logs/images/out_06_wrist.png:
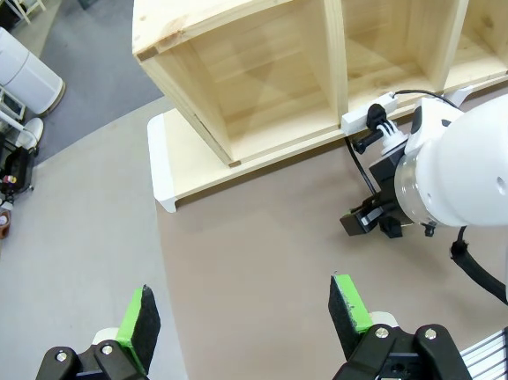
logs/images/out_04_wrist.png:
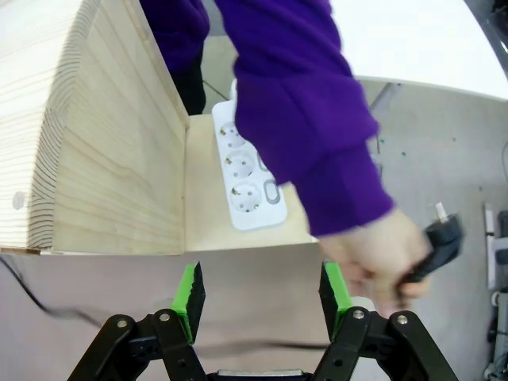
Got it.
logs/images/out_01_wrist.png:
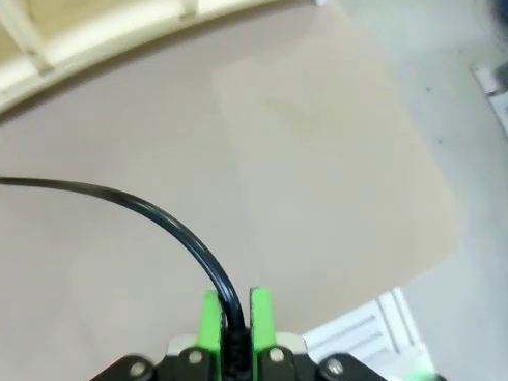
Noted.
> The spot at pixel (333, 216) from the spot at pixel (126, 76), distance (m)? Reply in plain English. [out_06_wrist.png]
Straight line: 1.9 meters.
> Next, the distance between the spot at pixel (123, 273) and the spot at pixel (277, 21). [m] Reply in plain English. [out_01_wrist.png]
Around 0.4 meters, point to point.
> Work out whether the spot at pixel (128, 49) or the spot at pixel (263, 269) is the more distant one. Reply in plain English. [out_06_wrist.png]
The spot at pixel (128, 49) is the more distant one.
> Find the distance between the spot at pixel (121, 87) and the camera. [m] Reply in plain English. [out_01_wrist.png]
That's 0.5 meters.
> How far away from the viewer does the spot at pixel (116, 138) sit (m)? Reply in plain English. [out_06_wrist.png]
The camera is 1.7 meters from the spot at pixel (116, 138).
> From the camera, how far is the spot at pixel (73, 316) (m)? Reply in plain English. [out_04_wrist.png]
0.4 meters from the camera.
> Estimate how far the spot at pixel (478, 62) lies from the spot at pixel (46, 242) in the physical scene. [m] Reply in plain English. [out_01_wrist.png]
Best guess: 2.1 meters.
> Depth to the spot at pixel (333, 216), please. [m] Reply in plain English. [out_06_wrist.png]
Roughly 0.5 meters from the viewpoint.
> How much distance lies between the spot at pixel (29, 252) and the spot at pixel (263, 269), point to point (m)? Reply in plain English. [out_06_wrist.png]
Straight line: 1.9 meters.
